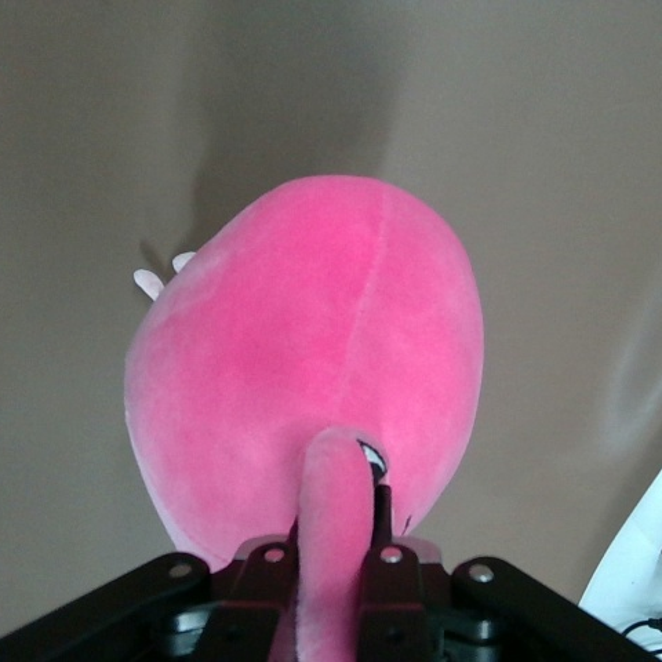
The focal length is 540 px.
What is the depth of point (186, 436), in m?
0.17
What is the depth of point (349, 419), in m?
0.15
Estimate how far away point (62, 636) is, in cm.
9.2
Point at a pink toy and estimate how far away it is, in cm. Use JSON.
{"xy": [317, 330], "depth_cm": 16.7}
